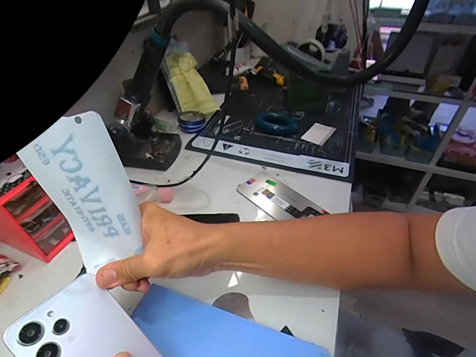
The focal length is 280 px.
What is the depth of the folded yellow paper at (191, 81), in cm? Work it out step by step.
Edge pixels: (173, 52), (207, 118)
True size ~ 17.7 cm
Size in the image = sqrt((207 - 173)**2 + (118 - 52)**2) = 74 px
Depth = focal length * true size / size in the image = 280 * 17.7 / 74 = 67.0 cm
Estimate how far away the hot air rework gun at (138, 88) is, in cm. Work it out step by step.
Edge pixels: (156, 27), (130, 131)
True size ~ 17.6 cm
Size in the image = sqrt((156 - 130)**2 + (131 - 27)**2) = 107 px
Depth = focal length * true size / size in the image = 280 * 17.6 / 107 = 46.1 cm
